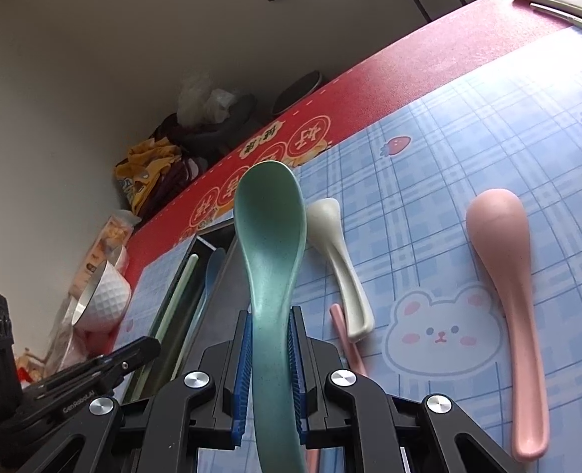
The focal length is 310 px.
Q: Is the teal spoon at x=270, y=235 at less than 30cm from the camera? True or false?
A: True.
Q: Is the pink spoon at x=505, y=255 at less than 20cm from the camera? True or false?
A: True.
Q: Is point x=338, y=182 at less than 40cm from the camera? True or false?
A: True.
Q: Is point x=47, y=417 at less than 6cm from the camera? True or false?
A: False.
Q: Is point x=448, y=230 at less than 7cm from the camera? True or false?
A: False.
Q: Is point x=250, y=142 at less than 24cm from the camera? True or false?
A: False.
